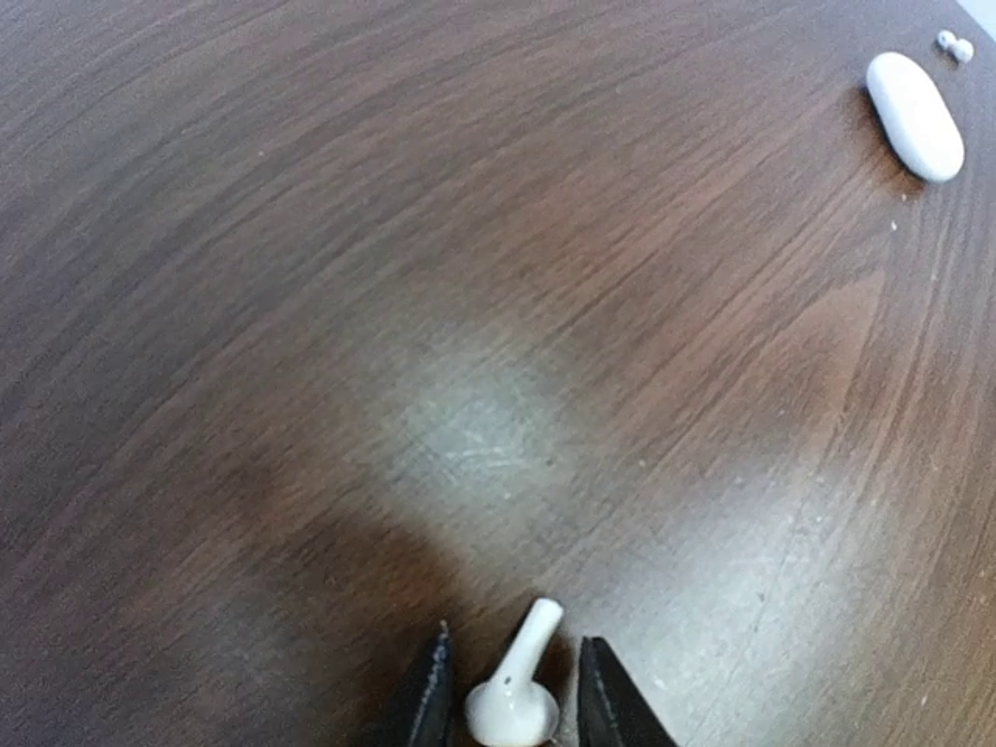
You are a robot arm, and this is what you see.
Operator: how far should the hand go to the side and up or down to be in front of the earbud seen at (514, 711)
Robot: 0.0 cm left, 0.4 cm down
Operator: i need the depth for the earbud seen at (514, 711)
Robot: 8.6 cm
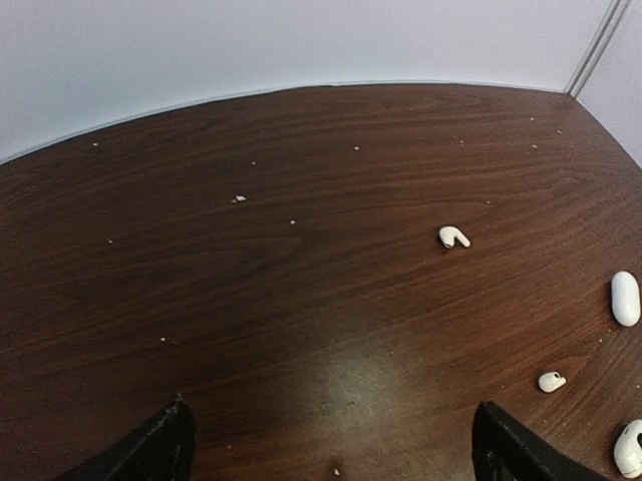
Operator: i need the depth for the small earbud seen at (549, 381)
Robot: 22.3 cm
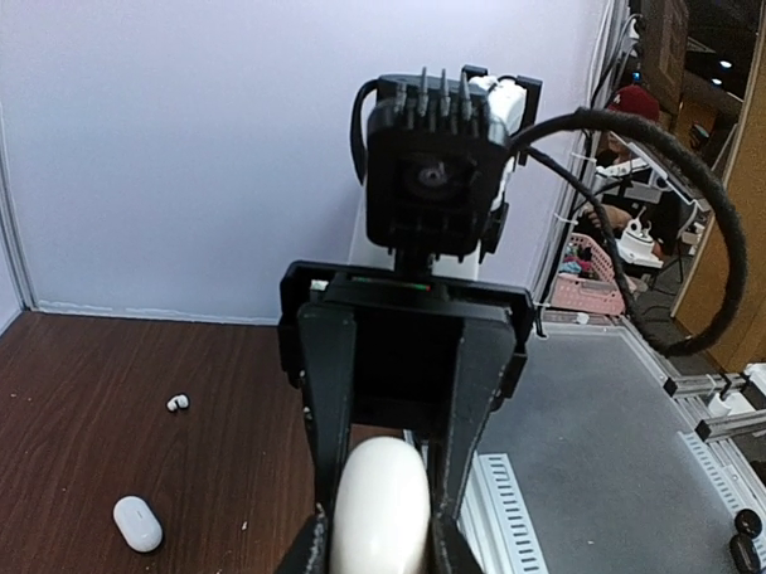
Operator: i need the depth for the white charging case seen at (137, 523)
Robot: 34.2 cm
